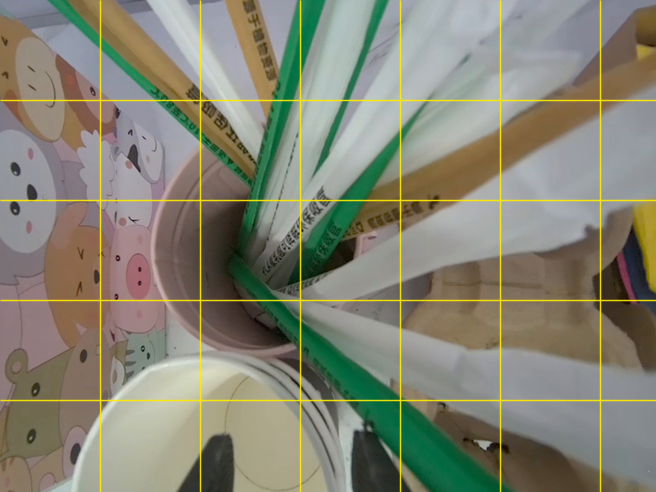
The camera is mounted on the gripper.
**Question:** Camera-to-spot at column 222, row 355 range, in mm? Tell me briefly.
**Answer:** Around 131 millimetres.

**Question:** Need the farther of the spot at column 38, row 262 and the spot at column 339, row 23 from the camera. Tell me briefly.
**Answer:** The more distant is the spot at column 38, row 262.

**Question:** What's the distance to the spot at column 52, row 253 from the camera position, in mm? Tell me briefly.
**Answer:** It's roughly 153 millimetres from the lens.

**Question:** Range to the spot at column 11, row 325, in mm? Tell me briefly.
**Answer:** Looks like 132 millimetres.

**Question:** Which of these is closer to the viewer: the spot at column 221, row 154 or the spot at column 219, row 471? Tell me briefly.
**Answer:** The closer one is the spot at column 219, row 471.

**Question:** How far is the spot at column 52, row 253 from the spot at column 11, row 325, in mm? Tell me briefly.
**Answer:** My estimate is 34 millimetres.

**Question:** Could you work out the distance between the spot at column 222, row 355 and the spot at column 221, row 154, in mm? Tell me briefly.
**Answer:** Somewhere around 70 millimetres.

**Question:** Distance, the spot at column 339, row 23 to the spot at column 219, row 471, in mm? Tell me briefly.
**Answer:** Close to 107 millimetres.

